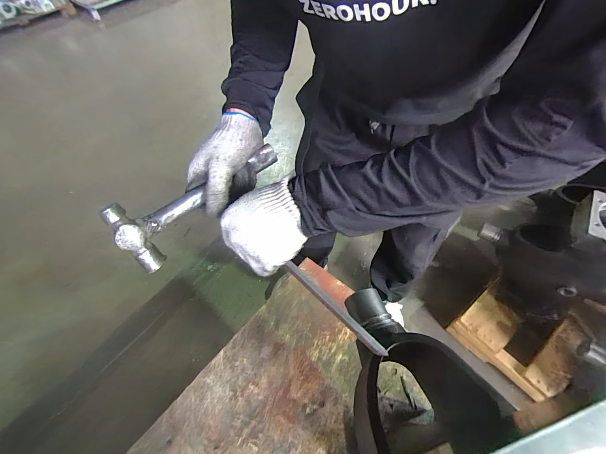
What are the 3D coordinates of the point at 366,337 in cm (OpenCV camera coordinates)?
(6.4, 11.1, 28.2)

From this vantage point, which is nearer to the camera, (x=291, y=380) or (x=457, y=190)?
(x=457, y=190)

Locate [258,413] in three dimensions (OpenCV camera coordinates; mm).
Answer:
(-79, 334, 501)

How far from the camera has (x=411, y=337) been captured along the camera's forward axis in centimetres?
31.1

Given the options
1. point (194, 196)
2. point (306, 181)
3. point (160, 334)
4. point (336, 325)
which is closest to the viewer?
point (306, 181)

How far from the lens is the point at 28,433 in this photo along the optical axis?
995 millimetres

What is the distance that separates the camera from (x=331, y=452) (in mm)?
465

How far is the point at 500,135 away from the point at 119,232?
37.3 cm

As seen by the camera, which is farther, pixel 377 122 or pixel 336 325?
pixel 336 325

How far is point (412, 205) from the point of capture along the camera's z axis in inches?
9.60

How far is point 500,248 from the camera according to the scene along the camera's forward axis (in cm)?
88.1

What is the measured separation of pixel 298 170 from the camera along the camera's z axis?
65.0cm

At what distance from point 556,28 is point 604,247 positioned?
0.734 m

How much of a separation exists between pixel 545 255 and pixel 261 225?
33.98 inches

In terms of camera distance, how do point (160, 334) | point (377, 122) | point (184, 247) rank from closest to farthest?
point (377, 122) → point (160, 334) → point (184, 247)

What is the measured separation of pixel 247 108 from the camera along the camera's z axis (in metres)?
0.353

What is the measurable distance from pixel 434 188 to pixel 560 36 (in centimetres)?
11.4

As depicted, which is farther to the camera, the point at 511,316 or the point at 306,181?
the point at 511,316

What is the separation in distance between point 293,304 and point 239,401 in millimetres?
203

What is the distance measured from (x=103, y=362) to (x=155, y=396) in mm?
284

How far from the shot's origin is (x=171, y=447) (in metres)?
0.482

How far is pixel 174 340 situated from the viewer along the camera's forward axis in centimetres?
115.7

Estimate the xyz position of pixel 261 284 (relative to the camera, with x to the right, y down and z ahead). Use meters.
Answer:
(-0.183, 0.250, 1.224)
